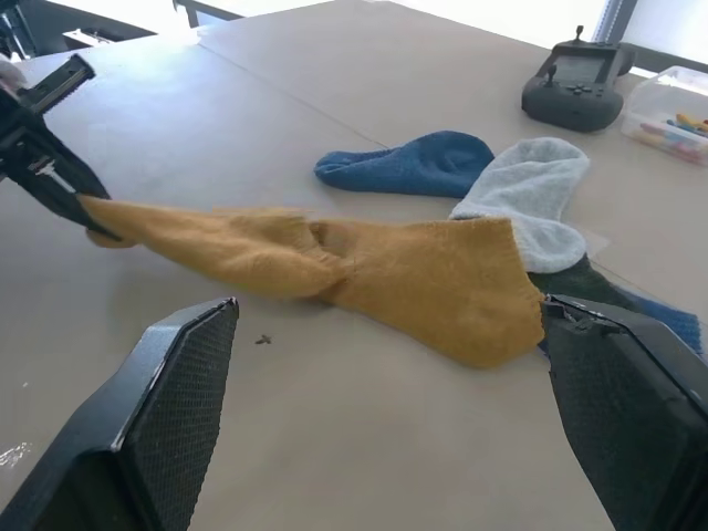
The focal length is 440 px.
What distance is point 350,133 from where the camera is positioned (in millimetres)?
428

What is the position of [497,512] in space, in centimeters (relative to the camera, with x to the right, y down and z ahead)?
(6.4, 10.6, 18.5)

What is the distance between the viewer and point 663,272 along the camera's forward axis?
0.29 m

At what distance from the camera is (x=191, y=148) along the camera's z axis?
40.4 cm

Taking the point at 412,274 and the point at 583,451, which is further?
the point at 412,274

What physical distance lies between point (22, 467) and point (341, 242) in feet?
0.66

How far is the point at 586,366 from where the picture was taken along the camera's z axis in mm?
78

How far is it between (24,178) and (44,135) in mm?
27

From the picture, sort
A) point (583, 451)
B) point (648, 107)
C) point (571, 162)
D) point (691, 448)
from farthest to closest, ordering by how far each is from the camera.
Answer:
1. point (648, 107)
2. point (571, 162)
3. point (583, 451)
4. point (691, 448)

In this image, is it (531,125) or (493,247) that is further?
(531,125)

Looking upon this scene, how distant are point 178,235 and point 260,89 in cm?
31.3

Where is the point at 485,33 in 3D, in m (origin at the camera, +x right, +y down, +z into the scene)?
(0.211, -0.354, 0.662)

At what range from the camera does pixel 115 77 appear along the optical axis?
20.60 inches

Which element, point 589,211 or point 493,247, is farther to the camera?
point 589,211

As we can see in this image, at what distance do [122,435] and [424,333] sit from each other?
21.0cm

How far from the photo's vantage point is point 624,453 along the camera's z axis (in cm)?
6.7

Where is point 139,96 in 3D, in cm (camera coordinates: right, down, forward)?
(-23.1, -18.9, 48.5)

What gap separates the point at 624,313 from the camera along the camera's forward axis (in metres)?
0.08

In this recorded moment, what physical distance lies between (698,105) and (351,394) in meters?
0.46

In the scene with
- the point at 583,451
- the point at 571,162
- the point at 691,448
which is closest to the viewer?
the point at 691,448

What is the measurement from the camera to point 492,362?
23.7 centimetres

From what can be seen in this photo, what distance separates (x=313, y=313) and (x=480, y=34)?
1.930 ft

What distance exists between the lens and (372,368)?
24.1cm
